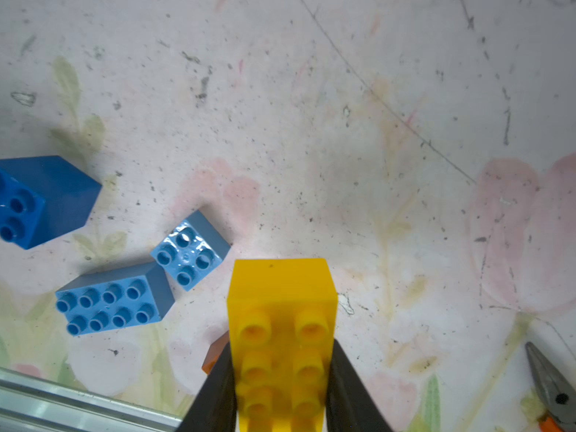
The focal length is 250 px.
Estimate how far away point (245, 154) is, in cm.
14.9
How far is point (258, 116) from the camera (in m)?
0.14
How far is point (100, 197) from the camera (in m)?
0.16
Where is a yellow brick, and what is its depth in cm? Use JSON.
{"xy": [282, 300], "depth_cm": 7.0}
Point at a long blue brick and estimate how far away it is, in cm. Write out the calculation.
Location: (36, 195)
Edges: (13, 242), (50, 156)
Apparent span = √((50 - 13)² + (242 - 156)²) = 94 px
Actual span ≈ 4.9 cm
Distance = focal length · actual span / apparent span = 250 · 4.9 / 94 = 13.0 cm
